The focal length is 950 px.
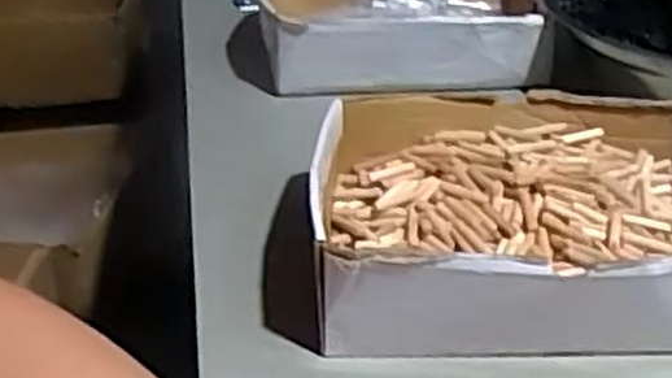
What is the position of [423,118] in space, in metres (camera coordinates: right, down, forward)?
(0.056, -0.045, 0.609)

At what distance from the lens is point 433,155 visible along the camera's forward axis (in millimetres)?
598

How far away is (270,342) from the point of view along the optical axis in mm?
507

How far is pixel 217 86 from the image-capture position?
783mm

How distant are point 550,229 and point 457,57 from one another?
25.4 cm

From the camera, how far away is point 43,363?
387 mm

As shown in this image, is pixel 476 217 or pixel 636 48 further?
pixel 636 48

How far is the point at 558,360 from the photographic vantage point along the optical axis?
19.15 inches

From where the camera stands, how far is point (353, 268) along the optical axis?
0.456 metres

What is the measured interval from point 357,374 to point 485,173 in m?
0.159

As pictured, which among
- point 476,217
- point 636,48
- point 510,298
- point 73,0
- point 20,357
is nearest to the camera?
point 20,357

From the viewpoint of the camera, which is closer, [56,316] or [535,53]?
[56,316]

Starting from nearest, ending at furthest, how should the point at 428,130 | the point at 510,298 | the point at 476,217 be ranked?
the point at 510,298 < the point at 476,217 < the point at 428,130

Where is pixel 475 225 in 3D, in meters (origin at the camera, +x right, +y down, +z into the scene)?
(0.079, 0.020, 0.534)

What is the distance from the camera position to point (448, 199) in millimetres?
556

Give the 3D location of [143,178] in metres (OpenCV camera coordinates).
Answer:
(-0.244, -0.014, 1.247)

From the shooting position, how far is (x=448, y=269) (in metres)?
0.452

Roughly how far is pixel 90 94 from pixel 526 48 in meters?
0.805

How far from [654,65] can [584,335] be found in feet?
0.884

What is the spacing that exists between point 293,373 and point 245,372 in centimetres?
2.4

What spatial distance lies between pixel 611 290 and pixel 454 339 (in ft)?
0.272

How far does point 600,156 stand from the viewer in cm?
59.8

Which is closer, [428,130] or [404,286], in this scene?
[404,286]
